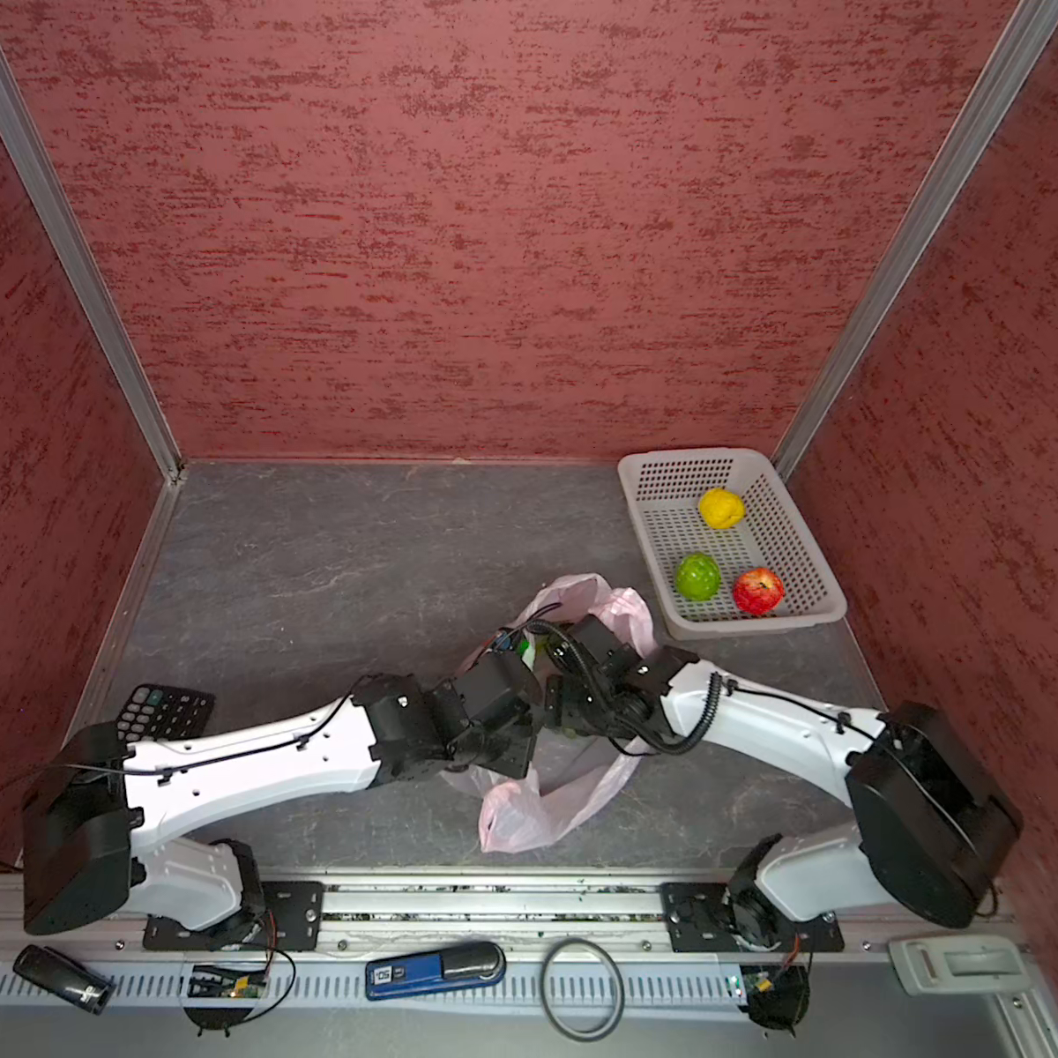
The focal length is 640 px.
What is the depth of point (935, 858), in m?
0.433
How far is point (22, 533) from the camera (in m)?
0.837
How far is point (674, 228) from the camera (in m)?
0.915
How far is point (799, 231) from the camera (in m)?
0.921
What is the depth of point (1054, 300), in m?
0.720
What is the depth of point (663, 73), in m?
0.767
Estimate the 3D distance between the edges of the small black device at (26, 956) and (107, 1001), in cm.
10.1
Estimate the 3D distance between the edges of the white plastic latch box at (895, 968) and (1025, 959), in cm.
13.1
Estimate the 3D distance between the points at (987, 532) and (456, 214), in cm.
80.8
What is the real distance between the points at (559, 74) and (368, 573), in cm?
74.5
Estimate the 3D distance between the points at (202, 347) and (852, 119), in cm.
99.2
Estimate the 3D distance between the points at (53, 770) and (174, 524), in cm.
74.6
